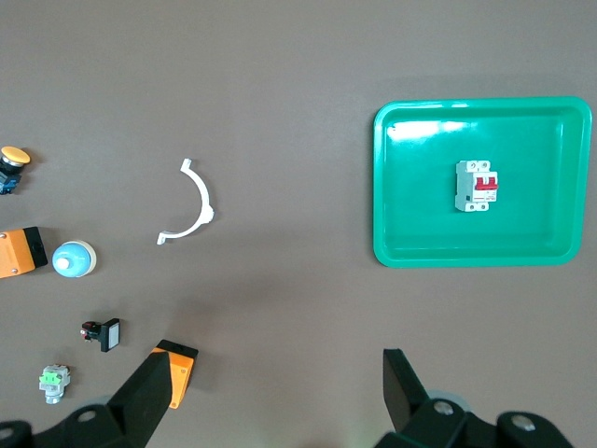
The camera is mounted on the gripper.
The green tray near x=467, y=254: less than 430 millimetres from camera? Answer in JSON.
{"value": false}
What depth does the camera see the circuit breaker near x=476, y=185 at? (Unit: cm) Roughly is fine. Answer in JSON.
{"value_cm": 53}
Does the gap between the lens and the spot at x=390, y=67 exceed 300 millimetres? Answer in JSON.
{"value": true}
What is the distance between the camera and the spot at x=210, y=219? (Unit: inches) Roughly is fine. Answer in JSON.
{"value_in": 24}
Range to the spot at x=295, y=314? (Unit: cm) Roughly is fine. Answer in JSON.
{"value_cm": 64}
